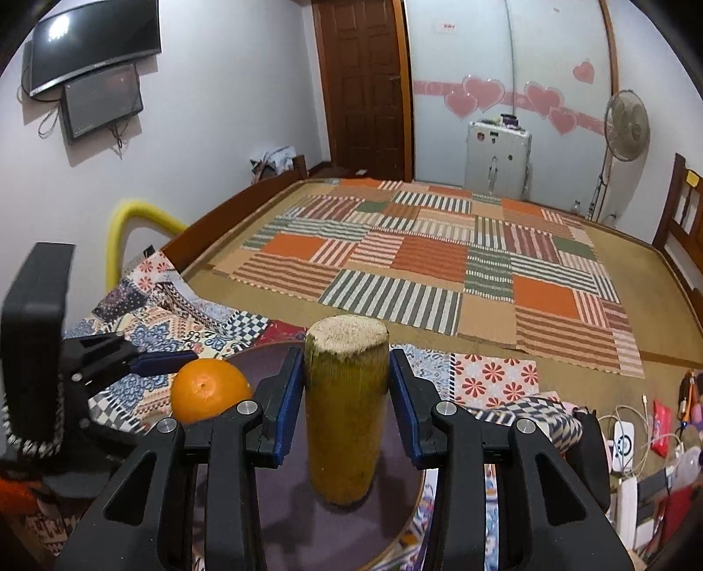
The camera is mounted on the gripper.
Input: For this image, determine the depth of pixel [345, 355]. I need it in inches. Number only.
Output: 3.7
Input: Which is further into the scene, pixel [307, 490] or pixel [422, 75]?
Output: pixel [422, 75]
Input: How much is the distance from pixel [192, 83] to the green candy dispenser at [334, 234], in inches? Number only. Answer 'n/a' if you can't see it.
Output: n/a
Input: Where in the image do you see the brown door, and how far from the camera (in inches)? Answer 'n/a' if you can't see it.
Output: [364, 88], 77.8 in
